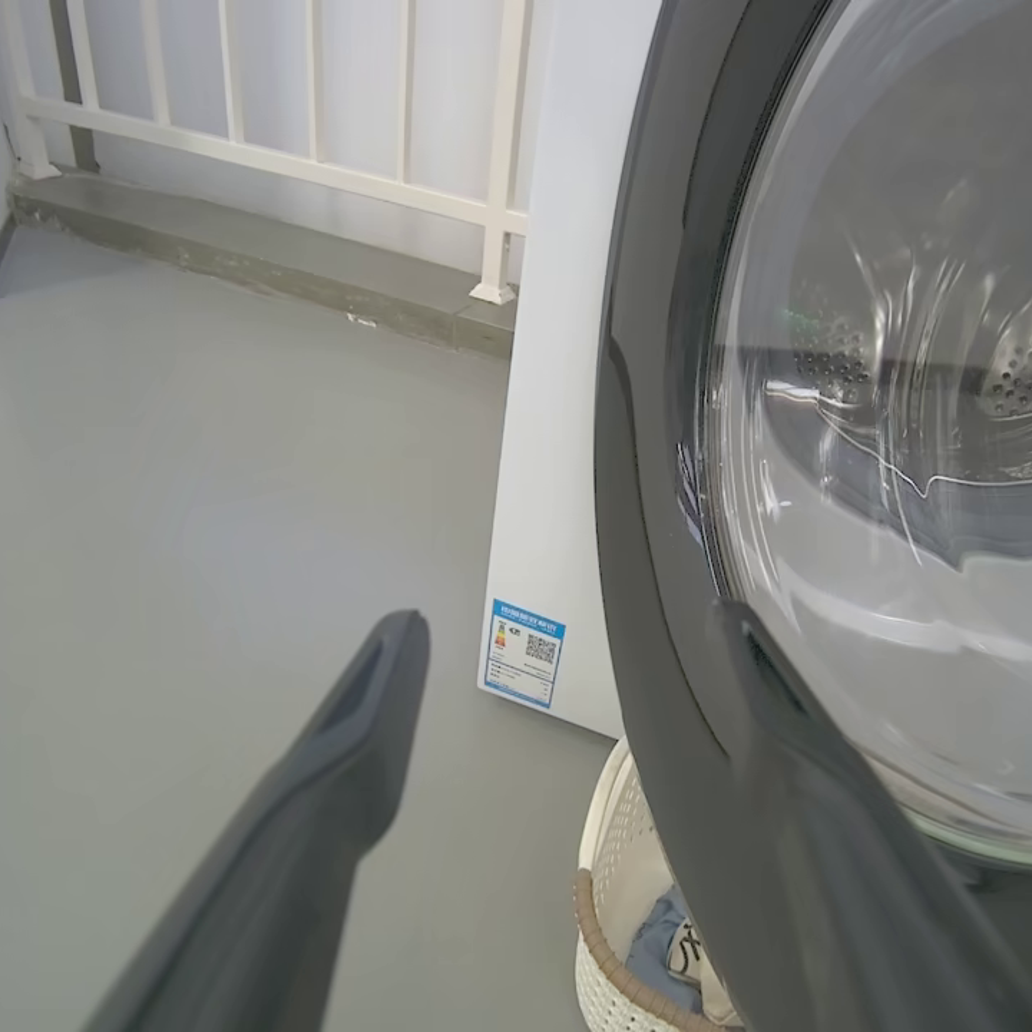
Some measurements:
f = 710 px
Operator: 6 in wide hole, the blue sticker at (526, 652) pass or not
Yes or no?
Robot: Yes.
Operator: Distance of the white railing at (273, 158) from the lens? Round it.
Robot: 47 in.
